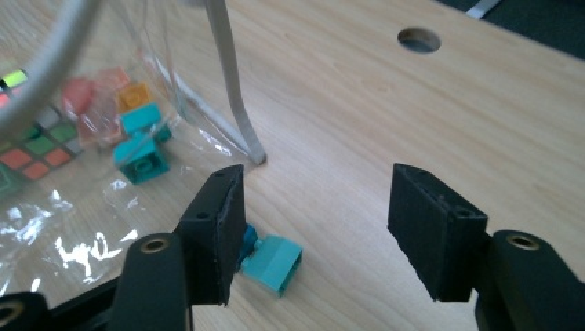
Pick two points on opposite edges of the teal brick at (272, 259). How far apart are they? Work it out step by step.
True span ≈ 3.0 cm
Endpoints: (260, 281), (285, 239)
Span in the image = sqrt((285 - 260)^2 + (281 - 239)^2) = 49 px
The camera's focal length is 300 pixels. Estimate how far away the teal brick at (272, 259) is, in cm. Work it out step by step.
Depth = focal length * true span / span in the image = 300 * 3.0 / 49 = 18.4 cm
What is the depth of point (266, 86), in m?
0.310
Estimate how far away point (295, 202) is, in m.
0.242
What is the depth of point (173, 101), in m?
0.299
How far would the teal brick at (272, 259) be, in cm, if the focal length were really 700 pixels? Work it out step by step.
Depth = focal length * true span / span in the image = 700 * 3.0 / 49 = 42.9 cm
